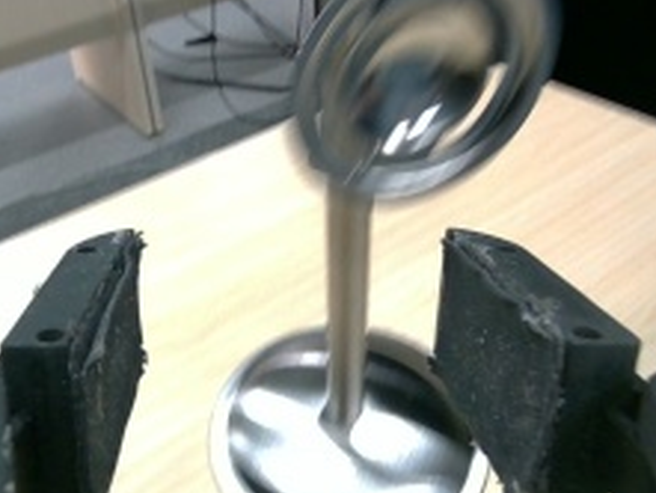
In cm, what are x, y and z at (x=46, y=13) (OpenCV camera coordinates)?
(-71.9, -59.6, 154.9)

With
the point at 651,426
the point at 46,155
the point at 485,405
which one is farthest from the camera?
the point at 46,155

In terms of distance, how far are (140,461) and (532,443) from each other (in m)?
0.31

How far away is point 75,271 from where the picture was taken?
0.08m

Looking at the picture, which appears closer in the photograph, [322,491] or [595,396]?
[595,396]

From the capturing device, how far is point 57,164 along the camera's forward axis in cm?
183.4

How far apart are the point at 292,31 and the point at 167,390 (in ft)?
7.85

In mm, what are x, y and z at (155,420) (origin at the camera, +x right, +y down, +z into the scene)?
(-99, 100, 362)

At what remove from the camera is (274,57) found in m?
2.44

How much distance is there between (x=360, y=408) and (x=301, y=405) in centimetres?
3.4

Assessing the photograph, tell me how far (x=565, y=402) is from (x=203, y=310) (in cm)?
37.3

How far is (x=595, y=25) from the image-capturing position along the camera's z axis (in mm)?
1184

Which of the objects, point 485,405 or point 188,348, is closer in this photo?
point 485,405

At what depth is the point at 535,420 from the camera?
0.08 metres

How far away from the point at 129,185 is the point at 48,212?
233 millimetres

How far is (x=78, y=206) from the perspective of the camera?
66.05 inches

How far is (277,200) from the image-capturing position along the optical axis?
53.0 cm

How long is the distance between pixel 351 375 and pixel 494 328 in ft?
0.83

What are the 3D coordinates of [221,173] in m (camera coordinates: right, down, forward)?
(-0.095, -0.064, 0.558)

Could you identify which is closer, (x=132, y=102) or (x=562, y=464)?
(x=562, y=464)

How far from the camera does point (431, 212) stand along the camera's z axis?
51.6 centimetres

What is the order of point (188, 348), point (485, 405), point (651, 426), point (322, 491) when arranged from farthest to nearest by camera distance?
1. point (188, 348)
2. point (322, 491)
3. point (485, 405)
4. point (651, 426)

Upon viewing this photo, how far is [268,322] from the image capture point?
425 mm
